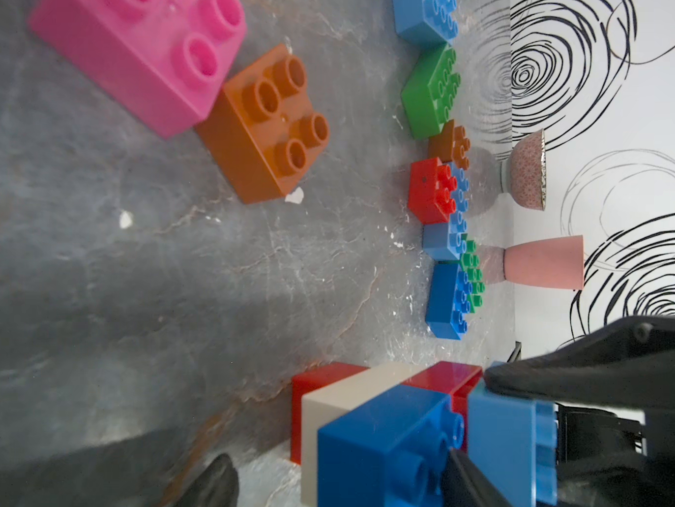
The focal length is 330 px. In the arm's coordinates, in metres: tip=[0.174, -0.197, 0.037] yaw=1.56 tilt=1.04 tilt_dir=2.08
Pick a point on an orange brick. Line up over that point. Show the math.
Orange brick: pixel (262, 132)
Going straight down, the gripper lands at: (336, 461)
Error right in the image ≈ -0.013 m
Error up in the image ≈ 0.088 m
Image right, in the arm's axes = (cos(yaw), sin(yaw)) = (cos(1.56), sin(1.56)) = (0.011, 1.000)
Image up, in the arm's axes = (-sin(yaw), cos(yaw)) = (-1.000, 0.011)
Move = error right * image right + error up * image up = -0.013 * (0.011, 1.000) + 0.088 * (-1.000, 0.011) = (-0.088, -0.012) m
Goal = tip + move = (0.174, -0.197) + (-0.088, -0.012) = (0.086, -0.209) m
Length of the move = sqrt((-0.088)^2 + (-0.012)^2) = 0.089 m
Lined up already (within 0.02 m)? 0.089 >= 0.02, so no
